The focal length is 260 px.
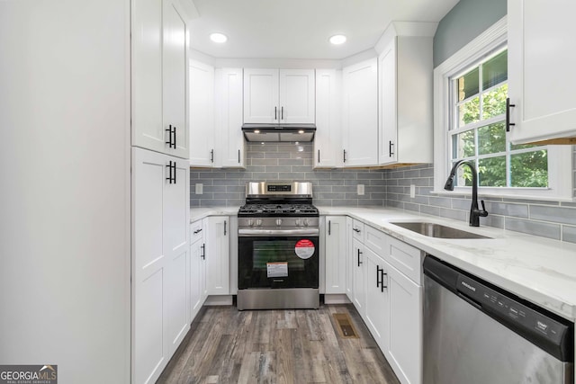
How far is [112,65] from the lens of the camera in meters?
1.15

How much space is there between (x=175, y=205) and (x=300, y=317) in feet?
4.87

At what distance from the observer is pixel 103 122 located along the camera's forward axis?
1.16m

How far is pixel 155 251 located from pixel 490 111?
7.31 ft

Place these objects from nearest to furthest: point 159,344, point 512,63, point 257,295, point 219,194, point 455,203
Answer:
1. point 512,63
2. point 159,344
3. point 455,203
4. point 257,295
5. point 219,194

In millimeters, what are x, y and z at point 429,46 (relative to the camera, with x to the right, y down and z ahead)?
(1186, -1220, 2156)

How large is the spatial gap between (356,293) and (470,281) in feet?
4.81

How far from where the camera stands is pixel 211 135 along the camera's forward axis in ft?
8.77

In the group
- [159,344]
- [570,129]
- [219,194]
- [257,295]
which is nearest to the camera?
[570,129]

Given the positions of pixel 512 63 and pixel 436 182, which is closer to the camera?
pixel 512 63

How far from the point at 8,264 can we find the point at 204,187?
1.89 m

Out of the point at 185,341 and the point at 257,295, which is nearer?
the point at 185,341

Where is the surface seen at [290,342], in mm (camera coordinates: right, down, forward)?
(17, 1121, 1921)

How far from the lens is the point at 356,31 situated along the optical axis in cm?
219

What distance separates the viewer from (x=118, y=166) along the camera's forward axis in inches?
45.4

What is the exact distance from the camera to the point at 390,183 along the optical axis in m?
2.97

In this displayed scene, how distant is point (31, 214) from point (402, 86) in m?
2.53

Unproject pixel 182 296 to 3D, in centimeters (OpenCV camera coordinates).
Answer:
(-72, 71, 175)

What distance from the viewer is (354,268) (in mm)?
2330

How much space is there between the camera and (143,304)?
1250mm

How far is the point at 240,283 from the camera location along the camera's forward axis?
7.94ft

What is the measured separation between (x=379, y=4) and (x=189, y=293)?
100 inches
